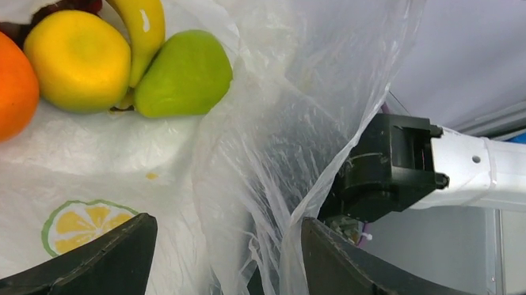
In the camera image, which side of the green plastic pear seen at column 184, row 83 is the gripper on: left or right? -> right
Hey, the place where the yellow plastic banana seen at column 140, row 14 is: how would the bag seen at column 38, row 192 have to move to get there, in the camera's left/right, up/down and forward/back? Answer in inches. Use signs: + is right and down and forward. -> 2.5, -5.5, 1.2
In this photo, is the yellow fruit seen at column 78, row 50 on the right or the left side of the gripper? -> left
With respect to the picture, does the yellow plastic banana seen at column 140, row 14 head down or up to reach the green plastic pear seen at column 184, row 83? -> down
